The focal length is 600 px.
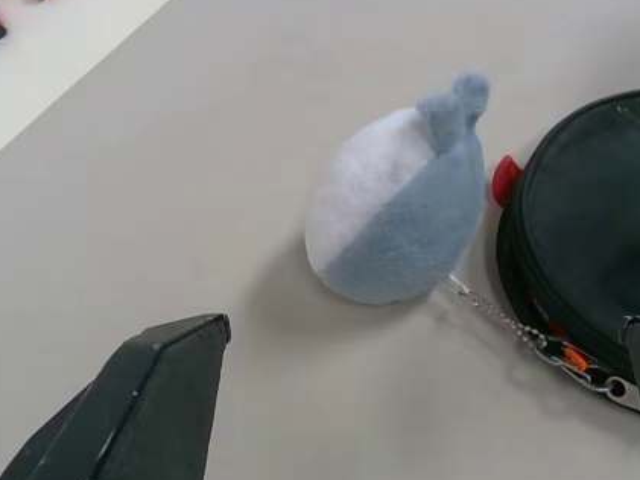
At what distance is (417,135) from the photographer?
225 millimetres

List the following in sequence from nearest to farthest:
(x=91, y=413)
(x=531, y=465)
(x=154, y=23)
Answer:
(x=91, y=413) → (x=531, y=465) → (x=154, y=23)

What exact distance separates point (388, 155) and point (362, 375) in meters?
0.088

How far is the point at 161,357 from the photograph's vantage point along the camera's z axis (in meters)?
0.077

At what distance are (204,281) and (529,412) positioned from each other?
15.2 cm

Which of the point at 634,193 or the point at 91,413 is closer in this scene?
the point at 91,413

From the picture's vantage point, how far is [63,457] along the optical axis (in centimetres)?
6.2

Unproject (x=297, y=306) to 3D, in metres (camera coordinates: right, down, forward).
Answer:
(-0.009, 0.029, 0.263)

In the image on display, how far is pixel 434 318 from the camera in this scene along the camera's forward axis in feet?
0.816

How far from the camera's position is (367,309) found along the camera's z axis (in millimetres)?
257

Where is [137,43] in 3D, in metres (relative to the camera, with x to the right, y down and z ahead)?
(-0.119, -0.130, 0.418)

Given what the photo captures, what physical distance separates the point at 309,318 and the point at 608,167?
148 mm

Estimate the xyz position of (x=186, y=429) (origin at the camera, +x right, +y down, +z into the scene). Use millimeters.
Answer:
(-18, 26, 82)

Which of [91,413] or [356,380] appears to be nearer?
[91,413]

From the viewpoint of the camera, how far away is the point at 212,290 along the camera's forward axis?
0.274 meters

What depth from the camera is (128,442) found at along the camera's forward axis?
0.065 m

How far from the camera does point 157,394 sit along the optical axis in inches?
2.87

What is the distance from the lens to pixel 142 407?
0.069 m

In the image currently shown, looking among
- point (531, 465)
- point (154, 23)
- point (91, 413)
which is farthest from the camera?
point (154, 23)

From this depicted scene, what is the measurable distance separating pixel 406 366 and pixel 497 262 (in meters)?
0.064

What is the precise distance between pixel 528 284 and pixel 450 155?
64 millimetres

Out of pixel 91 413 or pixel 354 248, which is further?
pixel 354 248
